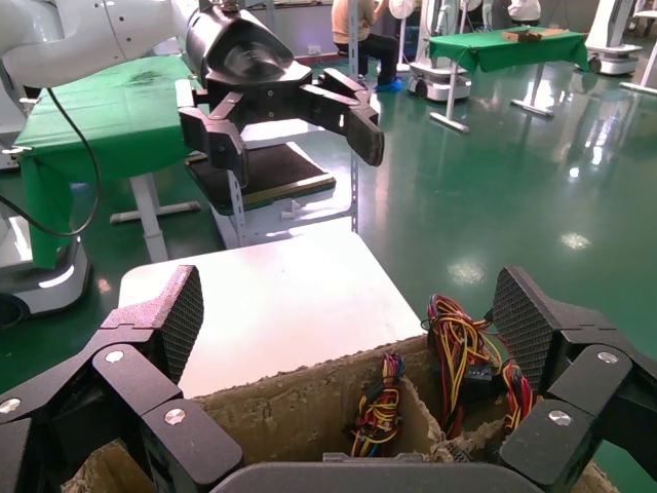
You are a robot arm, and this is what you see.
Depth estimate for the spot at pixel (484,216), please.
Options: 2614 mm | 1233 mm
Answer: 2614 mm
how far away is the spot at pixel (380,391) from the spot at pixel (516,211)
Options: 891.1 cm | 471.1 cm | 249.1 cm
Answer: 249.1 cm
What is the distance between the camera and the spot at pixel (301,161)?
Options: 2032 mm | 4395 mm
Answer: 2032 mm
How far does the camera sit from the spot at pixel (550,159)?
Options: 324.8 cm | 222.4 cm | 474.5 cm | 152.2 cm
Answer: 324.8 cm
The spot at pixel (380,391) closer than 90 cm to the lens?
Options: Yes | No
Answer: Yes
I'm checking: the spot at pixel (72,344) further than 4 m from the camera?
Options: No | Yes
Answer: No
